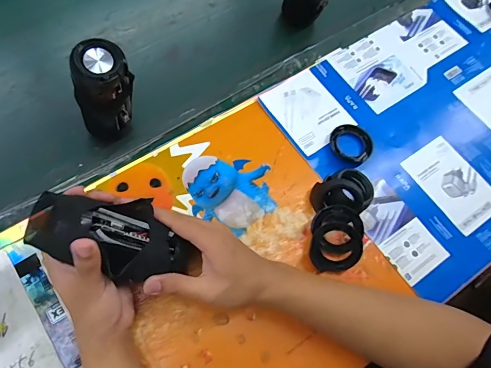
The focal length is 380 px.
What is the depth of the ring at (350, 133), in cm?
54.8
